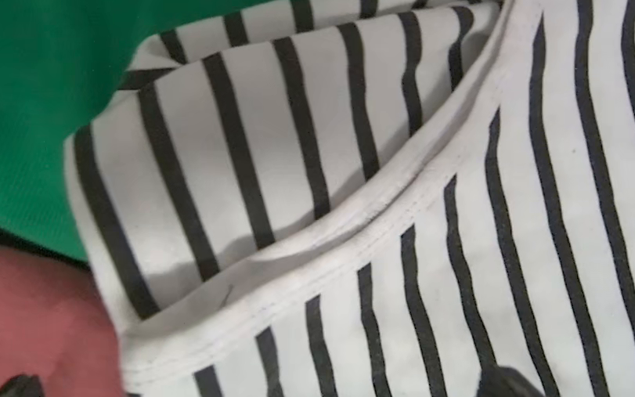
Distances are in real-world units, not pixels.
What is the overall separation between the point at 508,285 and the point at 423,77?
7.6 cm

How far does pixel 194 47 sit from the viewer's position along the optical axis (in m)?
0.141

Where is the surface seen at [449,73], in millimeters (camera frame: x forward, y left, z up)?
(165, -40, 37)

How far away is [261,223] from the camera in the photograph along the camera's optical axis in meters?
0.148

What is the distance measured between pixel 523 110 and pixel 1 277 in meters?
0.172

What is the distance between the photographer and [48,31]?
5.79 inches

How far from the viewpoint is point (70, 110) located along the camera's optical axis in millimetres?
153

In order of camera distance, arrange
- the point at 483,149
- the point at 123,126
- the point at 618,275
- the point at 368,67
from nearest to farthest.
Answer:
the point at 123,126
the point at 368,67
the point at 483,149
the point at 618,275

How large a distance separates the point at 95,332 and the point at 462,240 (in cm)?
12.0

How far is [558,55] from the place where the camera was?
0.176 metres

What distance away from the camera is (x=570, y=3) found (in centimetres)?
17.3

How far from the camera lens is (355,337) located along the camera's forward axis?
0.581 feet

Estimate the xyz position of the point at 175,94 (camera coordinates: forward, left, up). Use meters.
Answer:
(0.135, 0.038, 0.026)

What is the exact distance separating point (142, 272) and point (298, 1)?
8.3 cm

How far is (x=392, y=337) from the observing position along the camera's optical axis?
18.3cm

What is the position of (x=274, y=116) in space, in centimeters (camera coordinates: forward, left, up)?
(14.4, 1.2, 2.2)

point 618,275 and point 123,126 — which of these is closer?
point 123,126

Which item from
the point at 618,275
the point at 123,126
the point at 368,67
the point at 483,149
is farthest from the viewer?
the point at 618,275

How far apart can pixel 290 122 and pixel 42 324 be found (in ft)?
0.315

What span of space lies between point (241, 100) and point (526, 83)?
3.76 inches

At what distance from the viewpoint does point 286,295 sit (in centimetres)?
15.3

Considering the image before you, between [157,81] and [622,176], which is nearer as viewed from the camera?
[157,81]
